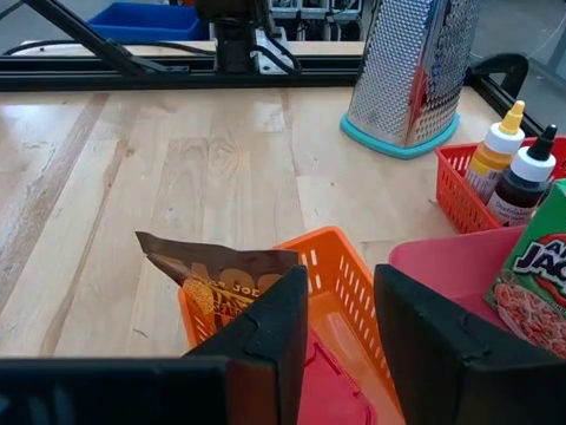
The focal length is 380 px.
**Compare the depth of pixel column 190, row 280 and pixel column 436, row 301; which is closer to the camera?**
Pixel column 436, row 301 is nearer.

**what is distance between pixel column 315, row 77 and pixel column 190, row 280**
Close to 17.3 in.

**From where this photo was taken, how far away is pixel column 281, row 357?**
Approximately 2.4 in.

**What depth does the camera see pixel column 433, row 53 at?**
About 14.9 in.

**Could you check if pixel column 315, row 77 is closer to the camera than 30 in? Yes or no?**
Yes

**Please give distance of pixel column 436, row 301 from pixel column 334, row 378.**
I get 4.2 in.

